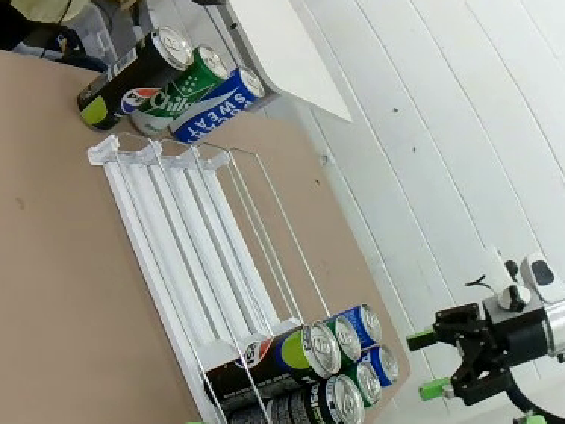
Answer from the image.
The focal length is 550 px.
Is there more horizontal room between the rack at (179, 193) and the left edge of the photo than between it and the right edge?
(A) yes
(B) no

B

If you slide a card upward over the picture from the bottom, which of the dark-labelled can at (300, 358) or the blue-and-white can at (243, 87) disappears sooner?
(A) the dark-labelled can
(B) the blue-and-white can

A

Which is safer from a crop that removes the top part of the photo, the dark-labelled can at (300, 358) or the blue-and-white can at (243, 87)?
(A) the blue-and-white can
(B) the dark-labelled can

B

